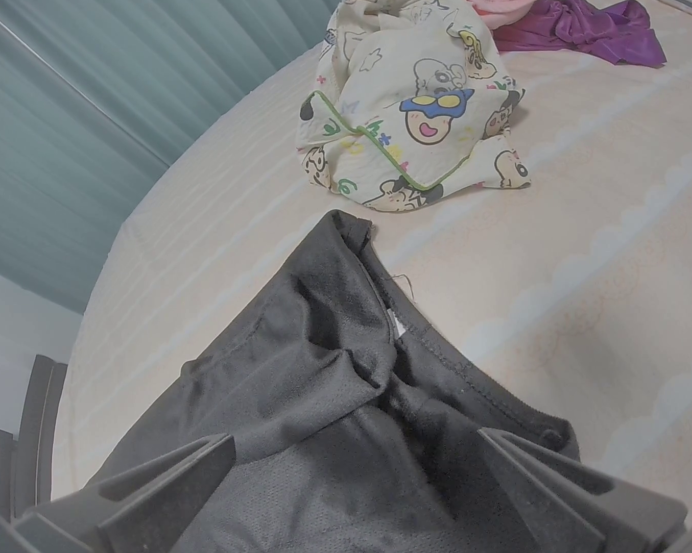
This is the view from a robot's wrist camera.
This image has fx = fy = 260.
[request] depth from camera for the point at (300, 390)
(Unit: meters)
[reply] Approx. 0.129 meters.
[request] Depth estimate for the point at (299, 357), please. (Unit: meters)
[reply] Approx. 0.141 meters.
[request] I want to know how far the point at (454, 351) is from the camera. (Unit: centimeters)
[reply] Approx. 11.9 centimeters.
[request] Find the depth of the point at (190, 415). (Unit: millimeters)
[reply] Approx. 175 millimeters.
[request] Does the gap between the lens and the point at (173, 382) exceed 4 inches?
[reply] Yes.
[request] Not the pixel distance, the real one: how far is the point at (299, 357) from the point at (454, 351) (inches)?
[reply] Approx. 3.2 inches.
